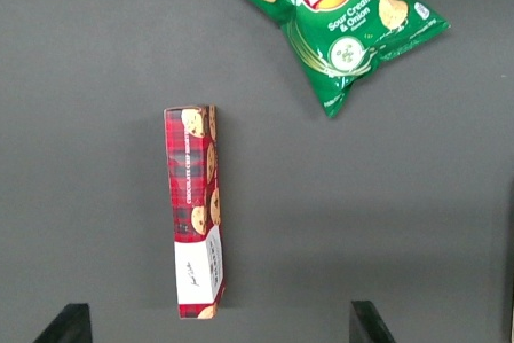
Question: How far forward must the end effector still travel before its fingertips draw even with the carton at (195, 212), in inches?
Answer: Approx. 12.2 inches.

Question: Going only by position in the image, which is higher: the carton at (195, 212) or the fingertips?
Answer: The carton at (195, 212).

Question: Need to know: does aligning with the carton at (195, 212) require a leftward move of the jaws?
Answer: Yes.

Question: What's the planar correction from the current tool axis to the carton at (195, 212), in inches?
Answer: Left 1.7 inches / down 2.2 inches.

